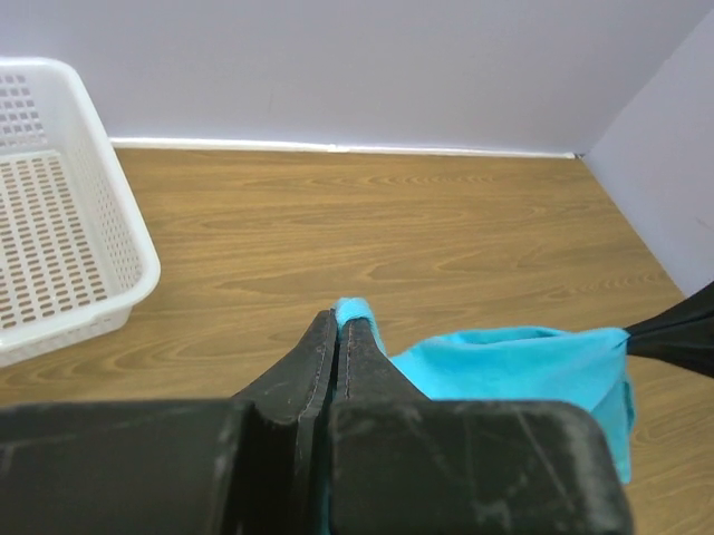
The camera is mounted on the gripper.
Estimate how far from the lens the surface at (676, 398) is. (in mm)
~590 mm
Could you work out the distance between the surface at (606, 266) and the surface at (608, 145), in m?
~0.308 m
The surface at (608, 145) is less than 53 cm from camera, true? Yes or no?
no
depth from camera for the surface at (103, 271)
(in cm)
~46.6 cm
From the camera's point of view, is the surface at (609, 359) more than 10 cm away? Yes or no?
yes
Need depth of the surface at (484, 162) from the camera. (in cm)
~78.8 cm
